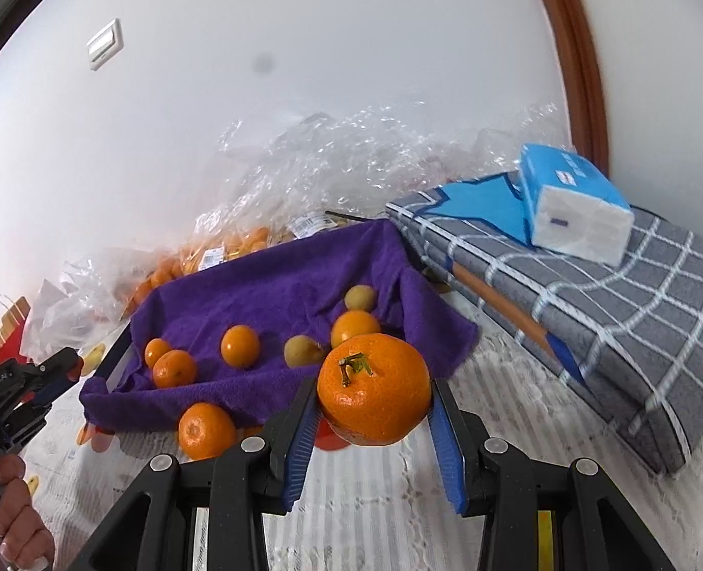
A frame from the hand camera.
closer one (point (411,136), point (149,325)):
point (149,325)
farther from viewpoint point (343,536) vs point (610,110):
point (610,110)
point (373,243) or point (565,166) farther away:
point (373,243)
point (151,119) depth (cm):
42.0
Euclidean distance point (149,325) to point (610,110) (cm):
76.7
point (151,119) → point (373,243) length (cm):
47.5
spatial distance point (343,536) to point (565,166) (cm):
32.4
